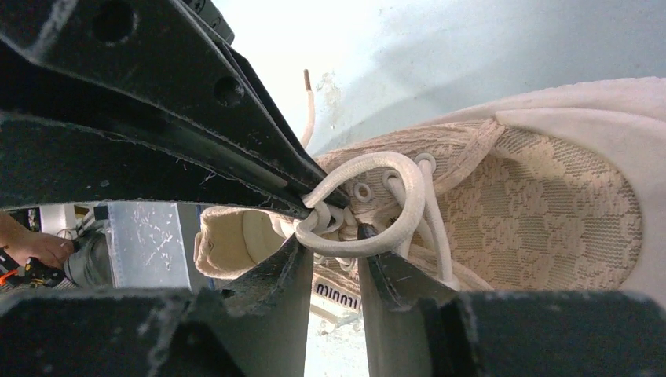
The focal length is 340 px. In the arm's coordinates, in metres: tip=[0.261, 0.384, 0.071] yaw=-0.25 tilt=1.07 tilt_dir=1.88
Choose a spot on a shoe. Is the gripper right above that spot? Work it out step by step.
Shoe: at (550, 205)
Going straight down, the gripper lands at: (411, 215)
Error right in the picture ≈ 0.078 m
Error up in the picture ≈ 0.014 m
Picture right, in the arm's axes = (cos(yaw), sin(yaw)) = (cos(-0.25), sin(-0.25)) = (0.969, -0.247)
Picture up, in the arm's axes = (-sin(yaw), cos(yaw)) = (0.247, 0.969)
Move = error right × picture right + error up × picture up = 0.078 × (0.969, -0.247) + 0.014 × (0.247, 0.969) = (0.079, -0.006) m
New position = tip + move = (0.261, 0.384) + (0.079, -0.006) = (0.340, 0.378) m
Length of the move = √(0.079² + (-0.006)²) = 0.079 m
Lined up (within 0.02 m)? 0.079 ≥ 0.02, so no
